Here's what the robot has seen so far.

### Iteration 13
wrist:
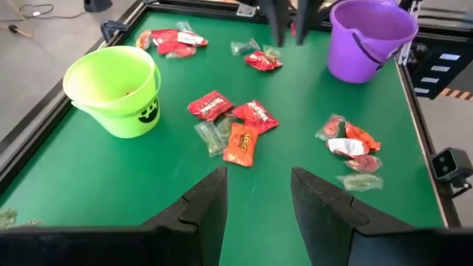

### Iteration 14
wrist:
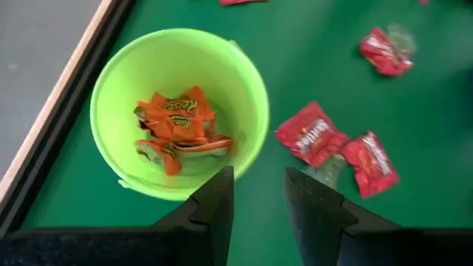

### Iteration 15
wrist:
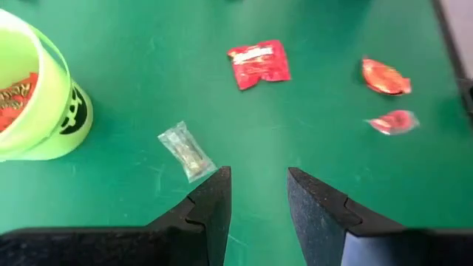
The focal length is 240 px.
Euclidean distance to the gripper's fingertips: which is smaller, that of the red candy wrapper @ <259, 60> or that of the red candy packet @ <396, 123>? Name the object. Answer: the red candy wrapper
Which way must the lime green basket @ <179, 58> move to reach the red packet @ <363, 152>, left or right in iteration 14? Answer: right
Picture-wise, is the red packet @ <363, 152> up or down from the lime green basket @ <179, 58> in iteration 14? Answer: down
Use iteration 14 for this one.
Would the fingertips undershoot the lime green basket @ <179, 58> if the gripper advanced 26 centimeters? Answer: no
